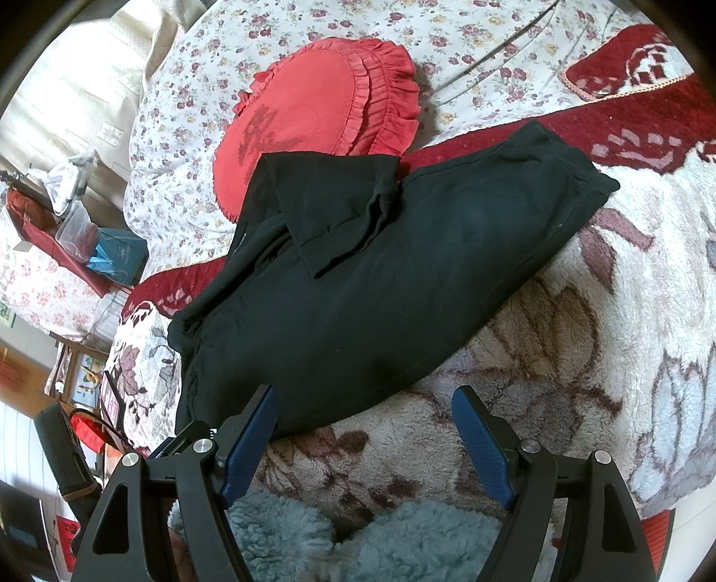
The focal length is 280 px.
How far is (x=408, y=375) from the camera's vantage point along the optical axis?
0.168 m

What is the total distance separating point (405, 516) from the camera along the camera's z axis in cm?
13.9

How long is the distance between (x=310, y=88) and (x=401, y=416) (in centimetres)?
42.4

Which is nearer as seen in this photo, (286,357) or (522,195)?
(522,195)

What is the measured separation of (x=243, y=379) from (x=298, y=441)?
0.097 meters

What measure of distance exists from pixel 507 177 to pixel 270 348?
0.258m

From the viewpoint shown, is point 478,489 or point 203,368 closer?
point 478,489

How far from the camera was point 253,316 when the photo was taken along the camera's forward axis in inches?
11.51

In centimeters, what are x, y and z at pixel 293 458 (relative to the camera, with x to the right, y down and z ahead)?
(-5.8, 12.3, 21.4)

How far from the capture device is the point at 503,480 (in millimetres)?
62

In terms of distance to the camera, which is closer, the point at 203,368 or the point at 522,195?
the point at 522,195

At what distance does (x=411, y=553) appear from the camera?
10.5cm

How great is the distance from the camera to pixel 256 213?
1.225ft

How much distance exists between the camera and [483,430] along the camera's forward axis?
82mm

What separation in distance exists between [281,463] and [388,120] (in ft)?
1.375

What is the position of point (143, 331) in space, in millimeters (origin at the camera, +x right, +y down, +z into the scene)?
(-497, 32, 494)

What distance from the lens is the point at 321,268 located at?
0.810 ft
